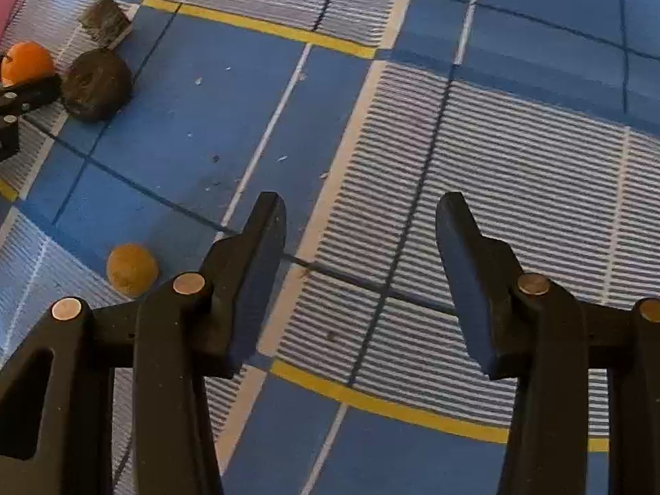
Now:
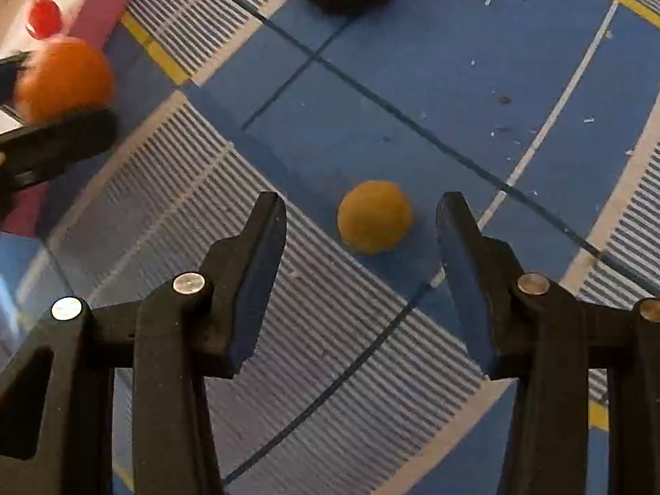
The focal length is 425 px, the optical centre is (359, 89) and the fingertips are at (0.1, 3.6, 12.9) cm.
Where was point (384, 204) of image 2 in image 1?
[135, 260]
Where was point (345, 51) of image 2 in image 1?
[105, 149]
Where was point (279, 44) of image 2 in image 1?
[66, 155]
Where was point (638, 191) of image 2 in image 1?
[337, 206]
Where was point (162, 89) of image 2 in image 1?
[3, 208]
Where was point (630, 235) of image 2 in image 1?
[337, 244]
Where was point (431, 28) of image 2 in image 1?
[160, 115]
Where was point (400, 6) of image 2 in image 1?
[137, 103]
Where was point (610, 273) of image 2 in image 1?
[324, 279]
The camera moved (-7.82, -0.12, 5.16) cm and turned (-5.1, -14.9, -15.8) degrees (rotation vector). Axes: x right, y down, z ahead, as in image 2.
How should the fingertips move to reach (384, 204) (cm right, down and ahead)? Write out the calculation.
Same point in image 1: (135, 260)
Lens distortion: too large to triangulate
Depth by eye ~ 12.8 cm
Right of the camera = (x - centre x) * depth / focal length = (384 - 359) * 12.8 / 425 = 0.8 cm
Down from the camera = (y - centre y) * depth / focal length = (204 - 89) * 12.8 / 425 = 3.5 cm
Offset = (right, down, depth) - fingertips = (0.8, 3.5, 12.8) - (0.1, 3.6, 12.9) = (0.7, -0.1, -0.1) cm
Between the fingers? yes
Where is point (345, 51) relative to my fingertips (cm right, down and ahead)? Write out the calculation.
Same point in image 1: (105, 149)
Lens distortion: too large to triangulate
Depth by eye ~ 18.0 cm
Right of the camera = (x - centre x) * depth / focal length = (345 - 359) * 18.0 / 425 = -0.6 cm
Down from the camera = (y - centre y) * depth / focal length = (51 - 89) * 18.0 / 425 = -1.6 cm
Offset = (right, down, depth) - fingertips = (-0.6, -1.6, 18.0) - (0.1, 3.6, 12.9) = (-0.7, -5.2, 5.1) cm
Between the fingers? no
